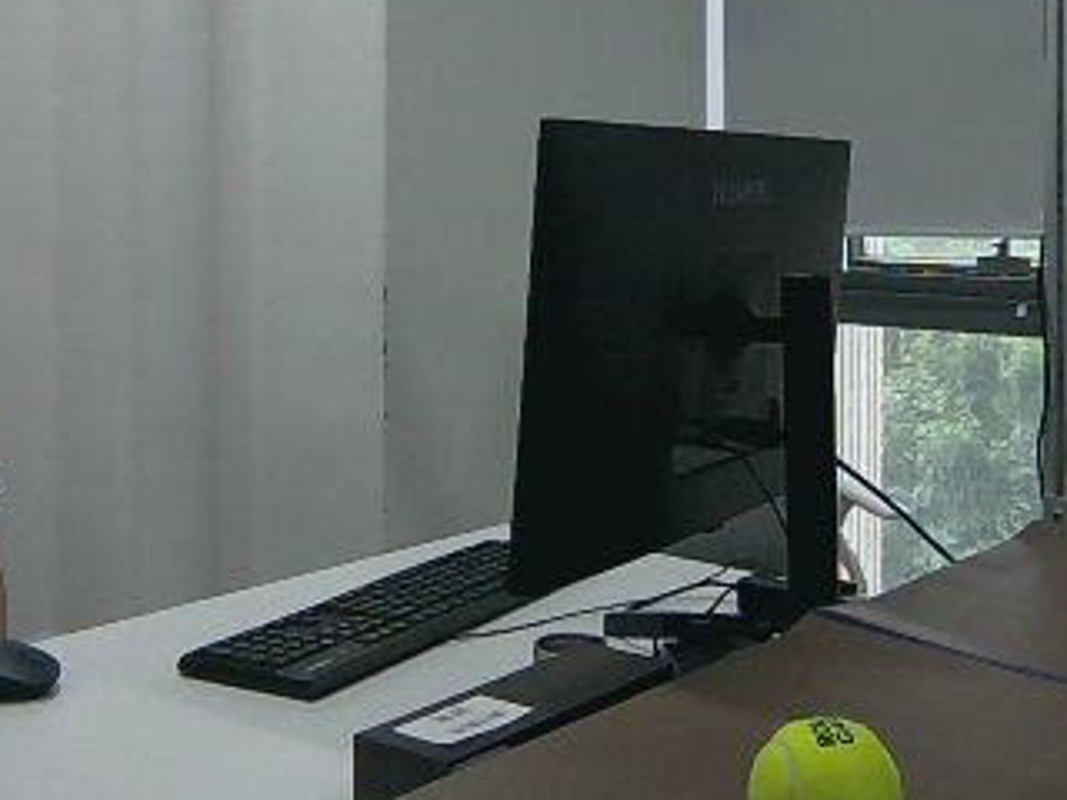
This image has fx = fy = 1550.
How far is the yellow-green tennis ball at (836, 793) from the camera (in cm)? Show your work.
Physical span ≈ 6.7 cm
Opposite edges: (748, 793), (901, 793)
Span in the image = 901 − 748 = 153 px
Depth = focal length × physical span ÷ span in the image = 1550 × 6.7 ÷ 153 = 67.9 cm
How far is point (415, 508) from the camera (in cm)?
245.8
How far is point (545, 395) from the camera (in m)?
1.011
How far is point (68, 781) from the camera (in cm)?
103.0
